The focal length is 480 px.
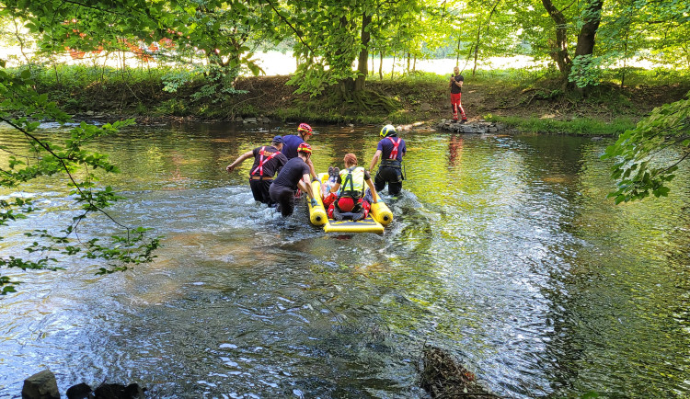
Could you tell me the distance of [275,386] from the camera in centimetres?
439

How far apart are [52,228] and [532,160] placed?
12.9m

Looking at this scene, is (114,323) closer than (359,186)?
Yes

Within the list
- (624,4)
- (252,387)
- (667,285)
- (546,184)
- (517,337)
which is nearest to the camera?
(252,387)

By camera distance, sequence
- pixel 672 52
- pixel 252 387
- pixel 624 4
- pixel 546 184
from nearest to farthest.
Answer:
pixel 252 387 → pixel 546 184 → pixel 624 4 → pixel 672 52

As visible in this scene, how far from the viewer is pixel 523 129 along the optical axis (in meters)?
21.3

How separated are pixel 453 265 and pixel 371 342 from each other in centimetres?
256

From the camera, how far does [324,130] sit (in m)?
22.0

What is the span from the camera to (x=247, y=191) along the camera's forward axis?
11305 millimetres

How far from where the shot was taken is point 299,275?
22.4ft

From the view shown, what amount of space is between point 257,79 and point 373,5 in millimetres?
23688

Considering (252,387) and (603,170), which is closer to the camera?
(252,387)

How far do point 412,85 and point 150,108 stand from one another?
14289 mm

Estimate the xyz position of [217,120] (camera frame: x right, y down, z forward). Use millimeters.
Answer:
(-6536, -4035, 24828)

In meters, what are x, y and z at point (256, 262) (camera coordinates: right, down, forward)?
(-1.33, 0.94, 7.25)

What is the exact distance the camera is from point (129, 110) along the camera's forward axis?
25.5m

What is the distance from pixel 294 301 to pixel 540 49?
2264 cm

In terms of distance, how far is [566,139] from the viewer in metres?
19.4

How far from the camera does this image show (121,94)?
26281 millimetres

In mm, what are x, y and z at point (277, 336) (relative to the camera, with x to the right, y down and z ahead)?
(-731, 1476, 5230)

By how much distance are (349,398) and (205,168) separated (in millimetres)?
10577

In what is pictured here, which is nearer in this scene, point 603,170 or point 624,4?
point 603,170

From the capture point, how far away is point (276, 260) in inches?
290
